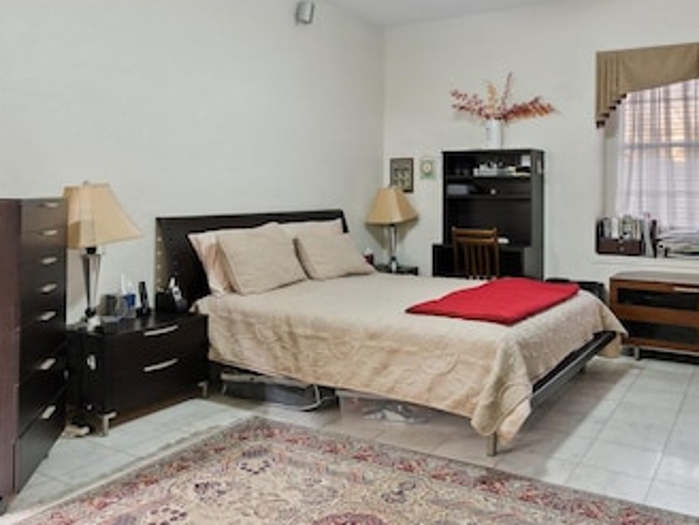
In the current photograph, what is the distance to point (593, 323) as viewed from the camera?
387 cm

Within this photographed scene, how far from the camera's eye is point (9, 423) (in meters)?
2.63

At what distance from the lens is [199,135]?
4329mm

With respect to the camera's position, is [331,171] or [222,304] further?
[331,171]

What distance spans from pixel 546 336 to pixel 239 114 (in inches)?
108

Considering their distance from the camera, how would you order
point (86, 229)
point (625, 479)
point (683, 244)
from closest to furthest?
point (625, 479) → point (86, 229) → point (683, 244)

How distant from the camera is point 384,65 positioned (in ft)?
20.1

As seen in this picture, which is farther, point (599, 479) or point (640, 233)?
point (640, 233)

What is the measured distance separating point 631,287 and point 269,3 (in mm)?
3528

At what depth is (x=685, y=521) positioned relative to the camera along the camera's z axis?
2.34 meters

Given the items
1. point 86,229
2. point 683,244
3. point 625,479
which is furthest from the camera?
point 683,244

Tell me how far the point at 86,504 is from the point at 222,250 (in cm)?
176

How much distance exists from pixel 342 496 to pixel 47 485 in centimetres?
126

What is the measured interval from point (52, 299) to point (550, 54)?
4196 mm

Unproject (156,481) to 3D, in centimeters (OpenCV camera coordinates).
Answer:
(-81, 91, 289)

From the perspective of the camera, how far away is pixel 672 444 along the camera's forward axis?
120 inches

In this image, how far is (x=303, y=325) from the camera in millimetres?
3588

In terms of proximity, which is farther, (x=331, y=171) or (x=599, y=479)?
(x=331, y=171)

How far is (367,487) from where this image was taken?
276 centimetres

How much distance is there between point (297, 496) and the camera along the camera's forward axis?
272 centimetres

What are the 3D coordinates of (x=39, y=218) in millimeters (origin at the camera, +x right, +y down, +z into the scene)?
(-1372, -214, 2940)

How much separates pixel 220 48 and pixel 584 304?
3044 millimetres

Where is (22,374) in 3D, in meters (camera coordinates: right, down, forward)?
(-1.29, 0.43, 2.71)
